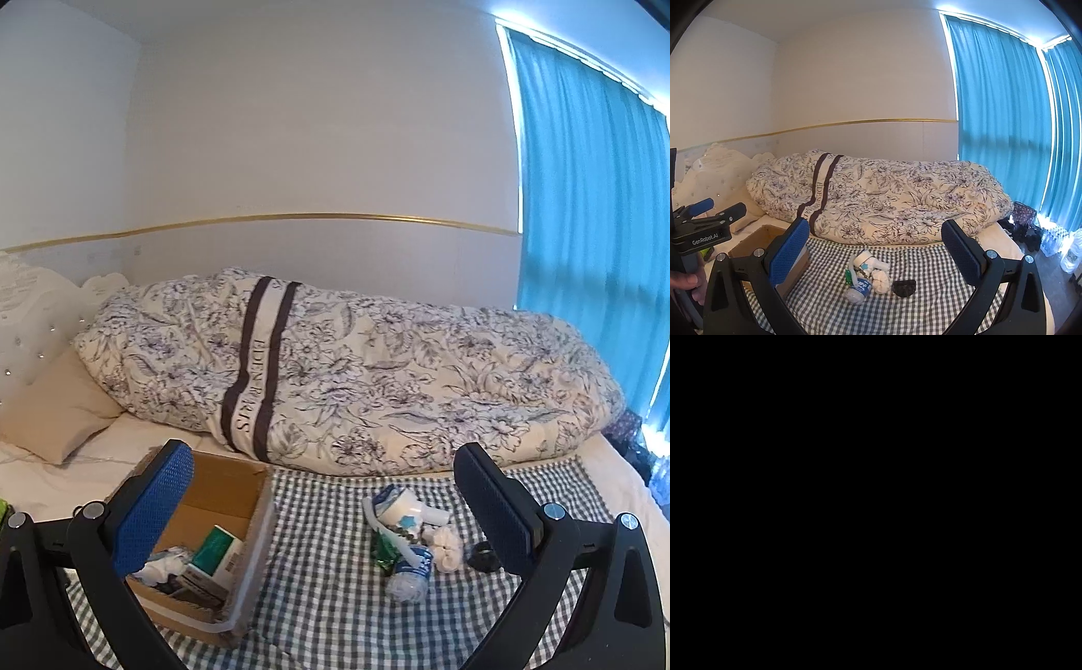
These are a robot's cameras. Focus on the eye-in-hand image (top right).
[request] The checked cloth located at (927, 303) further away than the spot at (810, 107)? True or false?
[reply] false
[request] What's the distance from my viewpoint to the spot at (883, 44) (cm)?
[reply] 114.2 cm
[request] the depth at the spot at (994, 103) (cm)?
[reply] 110.7 cm
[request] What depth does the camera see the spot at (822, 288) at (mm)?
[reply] 420 mm
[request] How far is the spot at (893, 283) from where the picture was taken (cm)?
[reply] 40.2 cm
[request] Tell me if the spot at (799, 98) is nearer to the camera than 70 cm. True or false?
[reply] false
